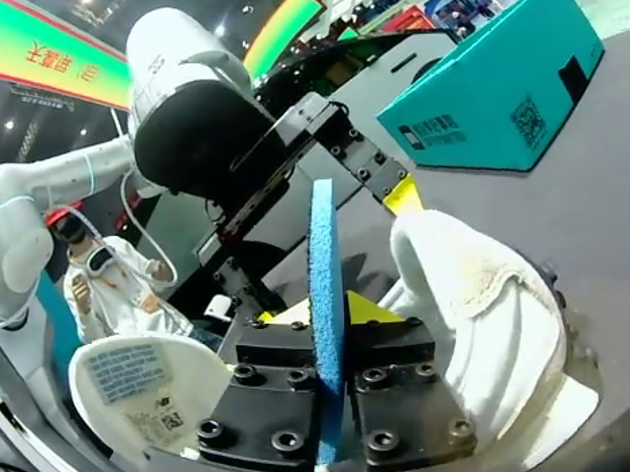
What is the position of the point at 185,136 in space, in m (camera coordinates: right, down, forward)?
(-0.067, -0.048, 0.129)

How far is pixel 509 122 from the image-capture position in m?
0.218

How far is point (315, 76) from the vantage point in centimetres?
244.8

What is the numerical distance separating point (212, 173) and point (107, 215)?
5497 mm

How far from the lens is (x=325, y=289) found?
0.079 metres

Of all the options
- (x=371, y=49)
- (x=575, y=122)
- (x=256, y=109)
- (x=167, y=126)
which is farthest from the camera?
(x=371, y=49)

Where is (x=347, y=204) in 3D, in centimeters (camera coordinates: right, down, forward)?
(9.5, -9.3, 83.8)

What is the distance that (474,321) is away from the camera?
6.8 centimetres

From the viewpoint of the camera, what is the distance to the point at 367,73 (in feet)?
7.444

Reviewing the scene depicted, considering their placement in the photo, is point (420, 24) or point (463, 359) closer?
point (463, 359)

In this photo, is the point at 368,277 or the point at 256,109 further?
the point at 368,277

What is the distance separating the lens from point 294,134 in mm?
155

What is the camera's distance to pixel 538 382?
0.190 ft

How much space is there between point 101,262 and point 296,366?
1.353m

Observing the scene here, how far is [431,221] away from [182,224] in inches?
113.91

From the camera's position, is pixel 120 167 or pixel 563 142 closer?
pixel 563 142

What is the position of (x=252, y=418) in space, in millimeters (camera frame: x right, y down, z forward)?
(-15, 45, 58)

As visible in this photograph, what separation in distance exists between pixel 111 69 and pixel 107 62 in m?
0.199

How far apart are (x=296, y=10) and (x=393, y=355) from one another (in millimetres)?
7792

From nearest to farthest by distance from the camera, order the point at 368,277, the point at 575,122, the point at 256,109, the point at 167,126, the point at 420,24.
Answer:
the point at 167,126 < the point at 256,109 < the point at 575,122 < the point at 368,277 < the point at 420,24

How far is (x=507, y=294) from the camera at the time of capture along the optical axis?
2.66 inches

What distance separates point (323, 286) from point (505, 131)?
26.5 cm

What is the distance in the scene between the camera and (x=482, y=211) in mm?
264
